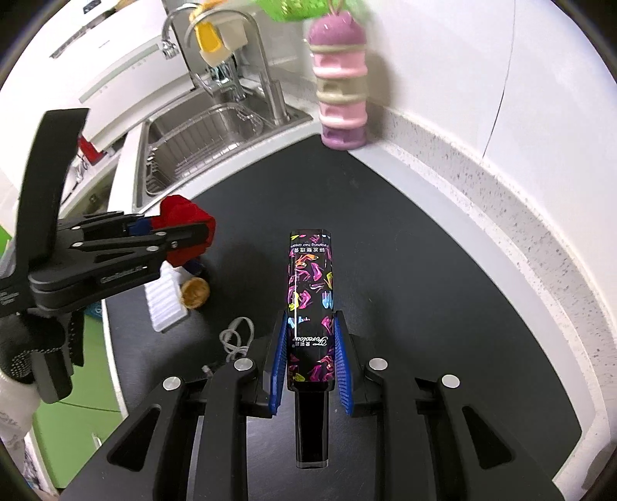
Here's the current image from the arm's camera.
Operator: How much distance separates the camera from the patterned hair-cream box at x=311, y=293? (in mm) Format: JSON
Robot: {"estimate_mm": 113}
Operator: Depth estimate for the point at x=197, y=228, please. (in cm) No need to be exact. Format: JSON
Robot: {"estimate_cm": 17}
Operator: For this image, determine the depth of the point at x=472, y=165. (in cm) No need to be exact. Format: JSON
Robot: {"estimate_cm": 23}
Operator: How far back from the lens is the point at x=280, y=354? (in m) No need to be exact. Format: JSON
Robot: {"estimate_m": 0.09}
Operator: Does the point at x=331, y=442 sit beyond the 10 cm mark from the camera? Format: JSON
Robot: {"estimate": true}
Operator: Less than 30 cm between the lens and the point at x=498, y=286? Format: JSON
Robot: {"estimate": true}
